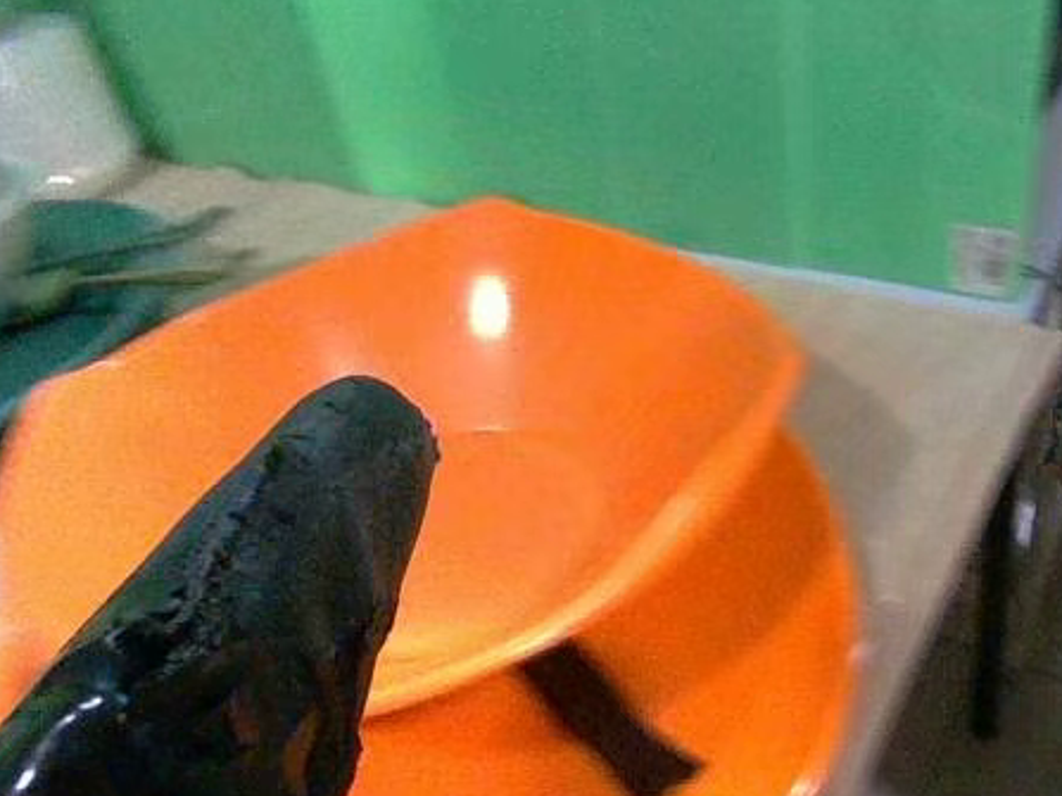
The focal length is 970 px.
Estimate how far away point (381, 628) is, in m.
0.083
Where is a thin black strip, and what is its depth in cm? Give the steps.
Position in the image: (607, 723)
Edges: (580, 745), (629, 700)
Apparent size = √((629 - 580)² + (745 - 700)²) = 67 px
Real size ≈ 1.5 cm
Depth = focal length × real size / apparent size = 970 × 1.5 / 67 = 21.7 cm
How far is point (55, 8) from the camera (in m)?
0.562
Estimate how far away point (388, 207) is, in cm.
50.4
